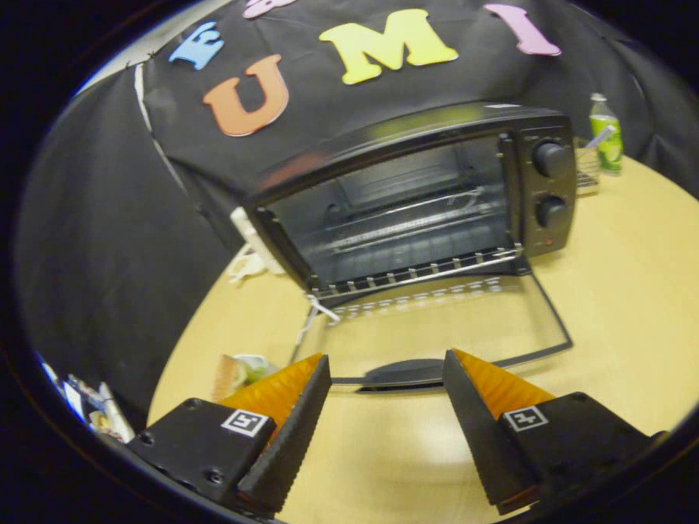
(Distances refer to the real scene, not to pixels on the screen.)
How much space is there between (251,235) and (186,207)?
2.436 ft

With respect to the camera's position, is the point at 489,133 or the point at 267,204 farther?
the point at 267,204

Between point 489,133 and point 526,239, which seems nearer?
point 489,133

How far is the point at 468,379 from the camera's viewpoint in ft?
0.324

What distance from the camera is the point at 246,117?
697mm

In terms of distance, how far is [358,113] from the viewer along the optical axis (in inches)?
25.37

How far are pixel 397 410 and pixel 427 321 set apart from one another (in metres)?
0.117

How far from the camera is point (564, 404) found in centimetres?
5.1

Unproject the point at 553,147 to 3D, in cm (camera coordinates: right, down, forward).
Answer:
(16.8, -11.6, 14.2)

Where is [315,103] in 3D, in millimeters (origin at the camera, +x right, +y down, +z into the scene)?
(-129, -567, 643)

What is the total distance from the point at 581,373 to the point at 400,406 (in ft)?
0.543

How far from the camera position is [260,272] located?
564 mm

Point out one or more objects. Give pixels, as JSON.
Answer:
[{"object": "green bottle", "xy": [606, 132]}, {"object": "black toaster oven", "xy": [425, 194]}, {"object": "door handle", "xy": [402, 373]}, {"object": "small wire basket", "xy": [586, 171]}, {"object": "wooden table", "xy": [642, 287]}]

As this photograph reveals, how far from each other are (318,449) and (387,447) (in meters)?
0.068

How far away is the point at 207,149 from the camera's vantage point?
781 millimetres

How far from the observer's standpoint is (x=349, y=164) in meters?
0.198

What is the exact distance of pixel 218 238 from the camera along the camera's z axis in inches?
40.19

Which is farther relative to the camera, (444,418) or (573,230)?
(573,230)
